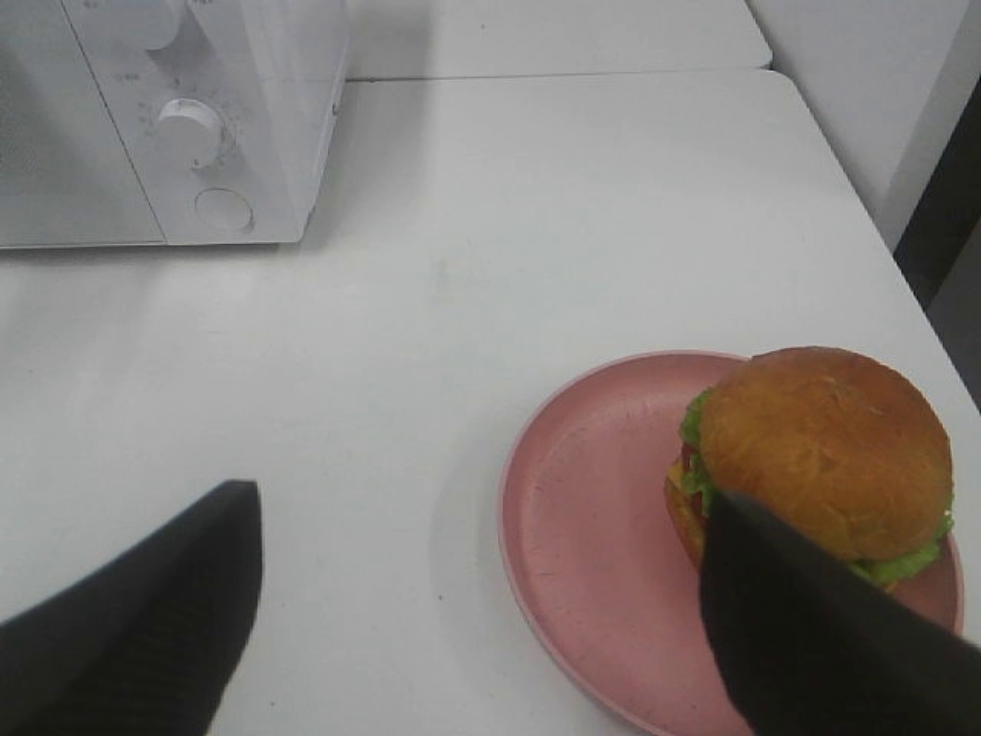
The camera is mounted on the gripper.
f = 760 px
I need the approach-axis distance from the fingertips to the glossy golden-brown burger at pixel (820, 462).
approx. 15.8 centimetres
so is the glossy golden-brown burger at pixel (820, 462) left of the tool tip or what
nope
